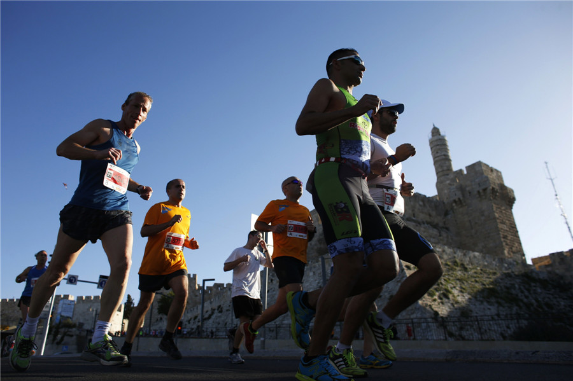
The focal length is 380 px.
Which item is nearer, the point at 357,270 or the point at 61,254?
the point at 357,270

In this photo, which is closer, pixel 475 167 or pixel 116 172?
pixel 116 172

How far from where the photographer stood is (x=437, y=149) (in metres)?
46.4

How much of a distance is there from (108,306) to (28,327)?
75 centimetres

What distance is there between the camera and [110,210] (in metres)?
3.09

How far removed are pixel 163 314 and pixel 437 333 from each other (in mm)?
33847

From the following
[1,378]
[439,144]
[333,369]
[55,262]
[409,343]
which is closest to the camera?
[333,369]

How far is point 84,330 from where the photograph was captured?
135ft

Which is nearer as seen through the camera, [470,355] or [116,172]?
[116,172]

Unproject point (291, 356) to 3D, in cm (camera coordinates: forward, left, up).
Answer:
(552, -7, -241)

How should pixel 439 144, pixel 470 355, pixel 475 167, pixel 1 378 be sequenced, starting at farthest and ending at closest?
pixel 439 144
pixel 475 167
pixel 470 355
pixel 1 378

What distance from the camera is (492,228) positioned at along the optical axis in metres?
32.2

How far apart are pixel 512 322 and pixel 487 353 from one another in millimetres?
15046

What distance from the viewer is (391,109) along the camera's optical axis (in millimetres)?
3908

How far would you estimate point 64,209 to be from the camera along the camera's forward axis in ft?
9.91

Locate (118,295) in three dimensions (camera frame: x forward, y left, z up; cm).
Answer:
(300, 132, -83)

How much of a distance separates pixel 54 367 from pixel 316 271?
21.4 m

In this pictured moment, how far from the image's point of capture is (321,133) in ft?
8.83

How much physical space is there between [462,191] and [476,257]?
45.7ft

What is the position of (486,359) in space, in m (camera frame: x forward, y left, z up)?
(3.85, -2.02, -1.71)

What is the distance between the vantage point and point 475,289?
64.0ft

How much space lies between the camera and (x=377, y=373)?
2.98m

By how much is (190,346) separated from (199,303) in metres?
25.8
